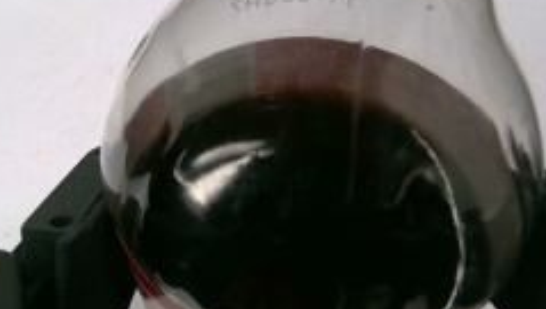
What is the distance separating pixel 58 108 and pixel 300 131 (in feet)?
0.734

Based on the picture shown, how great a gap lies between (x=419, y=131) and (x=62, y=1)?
311mm

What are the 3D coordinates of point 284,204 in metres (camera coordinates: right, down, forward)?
(0.001, 0.007, 0.065)

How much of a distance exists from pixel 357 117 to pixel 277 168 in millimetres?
12

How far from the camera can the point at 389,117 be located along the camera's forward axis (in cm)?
6.5

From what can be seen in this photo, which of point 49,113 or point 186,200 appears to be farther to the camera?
point 49,113

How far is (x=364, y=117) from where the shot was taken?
0.065 metres

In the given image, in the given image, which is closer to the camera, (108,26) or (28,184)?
(28,184)

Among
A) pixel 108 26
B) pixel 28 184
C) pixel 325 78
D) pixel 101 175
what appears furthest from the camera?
pixel 108 26

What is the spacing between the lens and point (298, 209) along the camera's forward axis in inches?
2.55

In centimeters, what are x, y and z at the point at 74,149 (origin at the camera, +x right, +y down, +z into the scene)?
(-9.7, -0.2, 23.8)

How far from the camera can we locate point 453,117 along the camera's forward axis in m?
0.067

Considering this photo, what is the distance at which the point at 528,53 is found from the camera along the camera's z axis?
299 millimetres

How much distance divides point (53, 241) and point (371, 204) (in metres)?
0.047

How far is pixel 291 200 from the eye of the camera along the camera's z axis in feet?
0.213

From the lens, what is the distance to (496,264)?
7.1 cm

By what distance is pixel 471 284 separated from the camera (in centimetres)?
6.9
